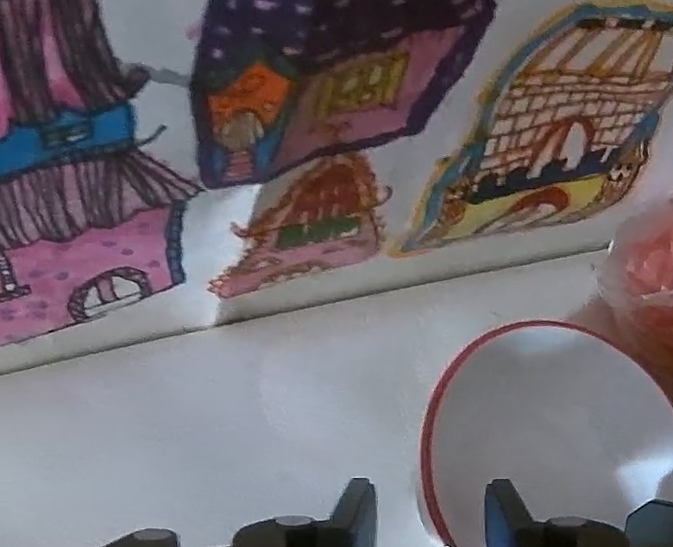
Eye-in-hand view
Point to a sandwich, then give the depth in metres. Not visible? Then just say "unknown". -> unknown
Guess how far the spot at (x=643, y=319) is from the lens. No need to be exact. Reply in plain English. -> About 0.20 m.
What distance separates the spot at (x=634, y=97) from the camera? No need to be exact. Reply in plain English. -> Maybe 0.16 m.
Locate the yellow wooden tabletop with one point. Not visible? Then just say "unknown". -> unknown
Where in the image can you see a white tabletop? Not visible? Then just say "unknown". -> (x=36, y=524)
